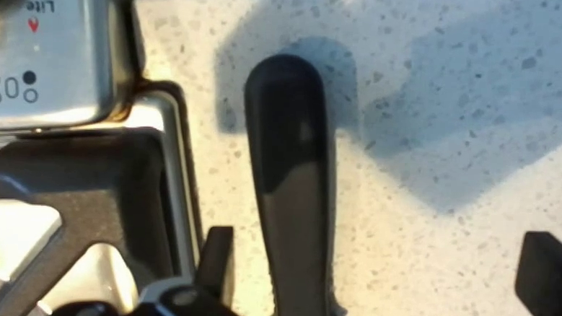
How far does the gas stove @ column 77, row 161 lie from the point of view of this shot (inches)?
6.9 inches

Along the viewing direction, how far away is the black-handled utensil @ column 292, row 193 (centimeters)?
19.7 centimeters

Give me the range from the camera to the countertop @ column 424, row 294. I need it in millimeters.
240 millimeters

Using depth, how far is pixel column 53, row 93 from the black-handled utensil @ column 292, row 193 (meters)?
0.089 meters

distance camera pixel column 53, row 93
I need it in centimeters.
17.0 centimeters

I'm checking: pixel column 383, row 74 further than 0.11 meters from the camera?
Yes

